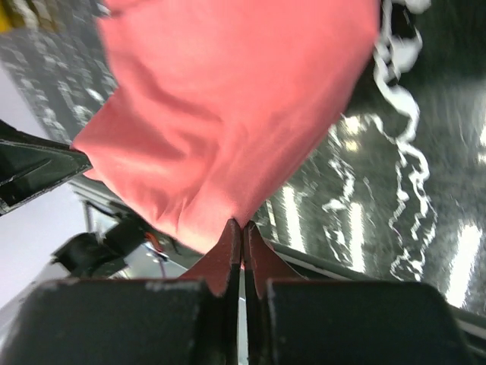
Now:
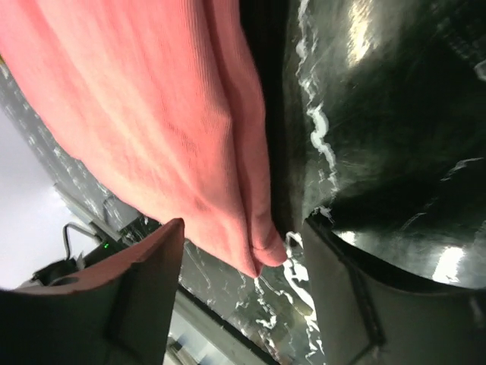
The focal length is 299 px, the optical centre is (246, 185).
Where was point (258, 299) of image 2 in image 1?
[331, 163]
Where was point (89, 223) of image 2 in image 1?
[108, 204]
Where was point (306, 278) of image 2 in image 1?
[407, 63]
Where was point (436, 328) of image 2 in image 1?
on the gripper
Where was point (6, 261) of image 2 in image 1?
[20, 259]
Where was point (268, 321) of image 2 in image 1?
[341, 195]
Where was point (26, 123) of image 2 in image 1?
[47, 90]
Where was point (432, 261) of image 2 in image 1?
out of view
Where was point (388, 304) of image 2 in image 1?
on the gripper
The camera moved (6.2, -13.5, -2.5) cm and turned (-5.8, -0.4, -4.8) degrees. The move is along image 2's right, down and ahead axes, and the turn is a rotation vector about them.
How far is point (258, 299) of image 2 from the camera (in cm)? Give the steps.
Match in image 1: (331, 163)
Lens distortion: small
Without the rotation = (331, 163) rotated by (5.8, 0.4, 4.8) degrees = (337, 140)
Shift in y = 140 - 299 = -159 px
Pixels from centre = 140 - 185 = -45 px
Depth = (focal length * move down - pixels from centre * move ahead) / shift = (299 * (-13.5) - (-45) * (-2.5)) / (-159) = (-4036.5 - 112.5) / (-159) = -4149 / (-159) = 26.1 cm
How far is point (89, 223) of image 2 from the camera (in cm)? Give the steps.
Match in image 1: (108, 204)
Lens distortion: small
Without the rotation = (108, 204) rotated by (5.8, 0.4, 4.8) degrees = (111, 162)
Shift in y = 162 - 223 = -61 px
Pixels from centre = 162 - 185 = -23 px
Depth = (focal length * move down - pixels from centre * move ahead) / shift = (299 * (-13.5) - (-23) * (-2.5)) / (-61) = (-4036.5 - 57.5) / (-61) = -4094 / (-61) = 67.1 cm
